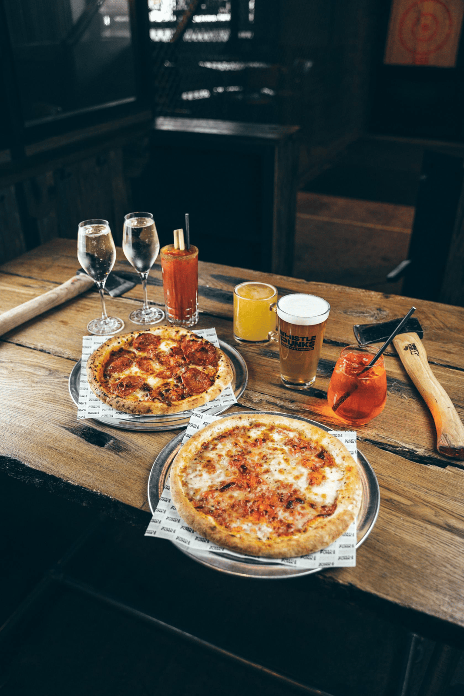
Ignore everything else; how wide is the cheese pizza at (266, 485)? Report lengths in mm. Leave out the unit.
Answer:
283
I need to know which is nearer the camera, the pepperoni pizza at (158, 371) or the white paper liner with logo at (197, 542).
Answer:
white paper liner with logo
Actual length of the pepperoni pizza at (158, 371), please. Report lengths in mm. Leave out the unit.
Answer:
263
